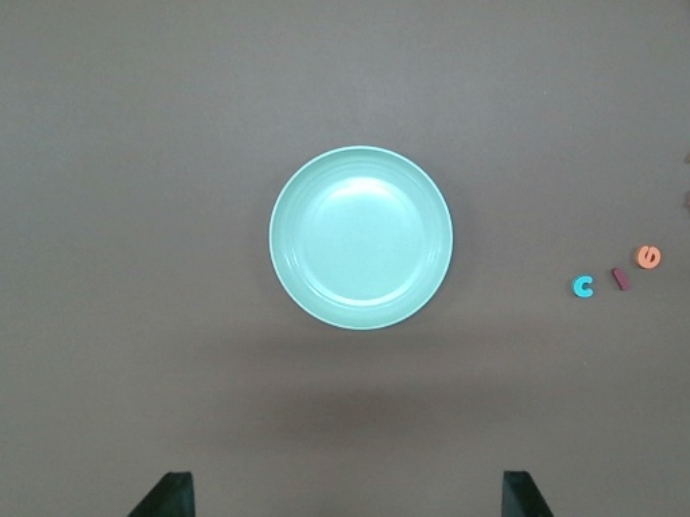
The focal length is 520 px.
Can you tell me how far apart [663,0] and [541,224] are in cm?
26.7

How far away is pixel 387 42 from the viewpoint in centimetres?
56.9

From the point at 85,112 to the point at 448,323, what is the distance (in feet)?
1.528

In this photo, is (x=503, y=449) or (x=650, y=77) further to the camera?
(x=503, y=449)

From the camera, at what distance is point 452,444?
0.609 m

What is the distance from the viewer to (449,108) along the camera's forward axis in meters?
0.571

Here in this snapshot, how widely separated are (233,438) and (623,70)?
0.609 metres

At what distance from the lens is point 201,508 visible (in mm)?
638

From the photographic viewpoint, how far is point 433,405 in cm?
60.5

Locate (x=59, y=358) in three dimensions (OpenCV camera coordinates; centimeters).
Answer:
(-33.4, 11.9, 63.0)

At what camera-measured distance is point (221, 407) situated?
0.623m

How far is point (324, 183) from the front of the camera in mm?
579

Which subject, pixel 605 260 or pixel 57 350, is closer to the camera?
pixel 605 260

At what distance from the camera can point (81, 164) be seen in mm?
605

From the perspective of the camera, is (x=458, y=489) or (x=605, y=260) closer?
(x=605, y=260)

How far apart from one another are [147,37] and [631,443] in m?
0.722

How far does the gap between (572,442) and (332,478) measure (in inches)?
11.56

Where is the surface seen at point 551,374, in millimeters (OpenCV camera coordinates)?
(244, 137, 592)

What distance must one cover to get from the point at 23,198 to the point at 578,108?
62.5 cm

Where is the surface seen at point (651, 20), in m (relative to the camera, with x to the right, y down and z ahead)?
(0.329, -0.255, 0.547)

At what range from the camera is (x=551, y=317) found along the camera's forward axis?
1.919 ft
